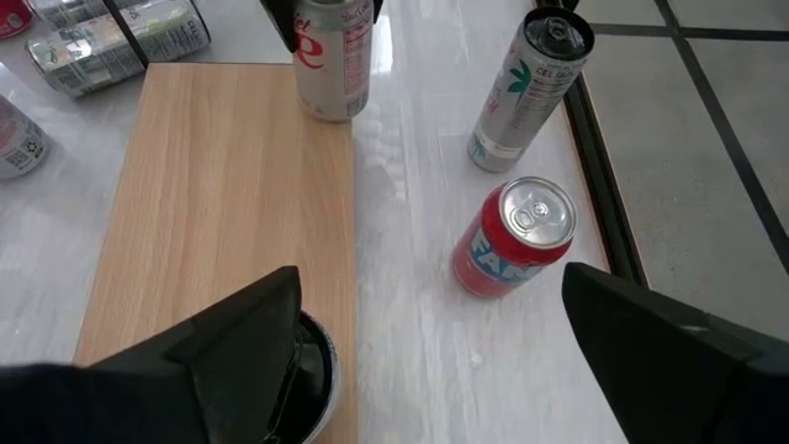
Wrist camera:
(1) Of the slim white can near 22,139 and the red can near 515,239, which do my fingertips lie closer to? Answer in a sentence.
Solution: Between the slim white can near 22,139 and the red can near 515,239, the end effector is closest to the red can.
